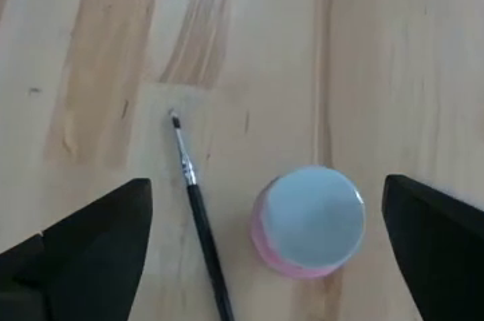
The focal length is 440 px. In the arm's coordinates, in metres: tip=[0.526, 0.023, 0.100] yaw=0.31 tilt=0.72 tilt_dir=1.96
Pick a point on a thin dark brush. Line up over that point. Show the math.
Thin dark brush: at (205, 229)
Where the gripper would land: (273, 243)
Offset right in the picture ~ -0.032 m
Offset up in the picture ~ 0.006 m
Picture right, in the arm's axes = (cos(yaw), sin(yaw)) = (cos(0.31), sin(0.31)) = (0.952, 0.305)
Picture up, in the arm's axes = (-sin(yaw), cos(yaw)) = (-0.305, 0.952)
Move = offset right * picture right + offset up * picture up = -0.032 * (0.952, 0.305) + 0.006 * (-0.305, 0.952) = (-0.032, -0.004) m
New position = tip + move = (0.526, 0.023) + (-0.032, -0.004) = (0.494, 0.019) m
Distance to move = sqrt((-0.032)**2 + (-0.004)**2) = 0.032 m
Lined up to begin with (within 0.02 m)? 0.032 >= 0.02, so no
